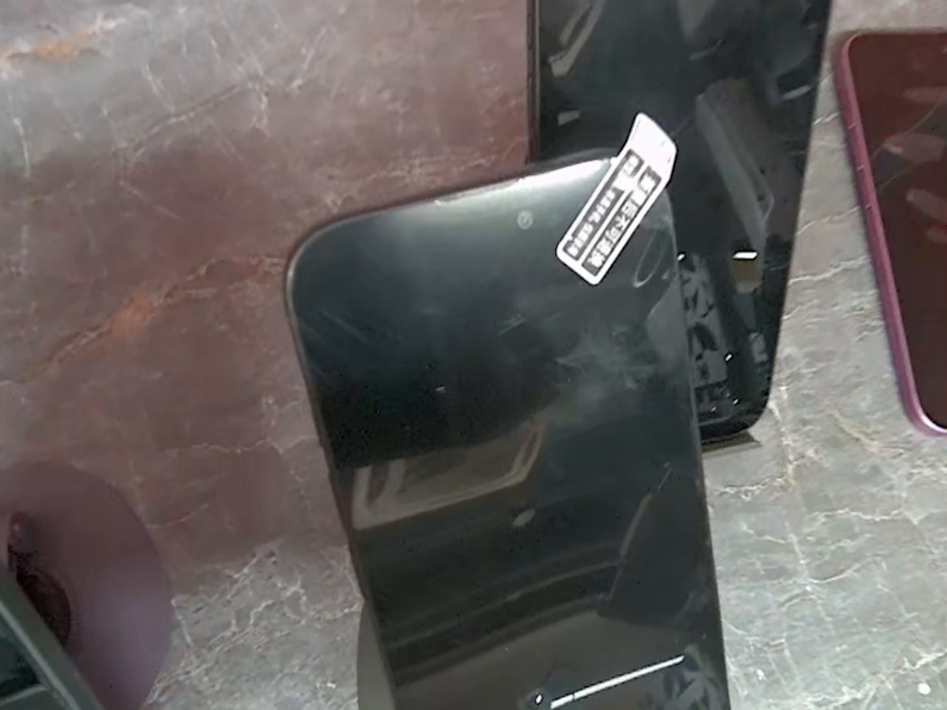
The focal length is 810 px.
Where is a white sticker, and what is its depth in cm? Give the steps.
Position in the image: (615, 213)
Opposite edges: (576, 273), (664, 133)
Size in the image = √((664 - 576)² + (273 - 133)²) = 165 px
Physical size ≈ 2.9 cm
Distance = focal length · physical size / size in the image = 810 · 2.9 / 165 = 14.2 cm
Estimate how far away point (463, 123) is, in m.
0.295
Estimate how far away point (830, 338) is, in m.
0.286
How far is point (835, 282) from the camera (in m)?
0.293
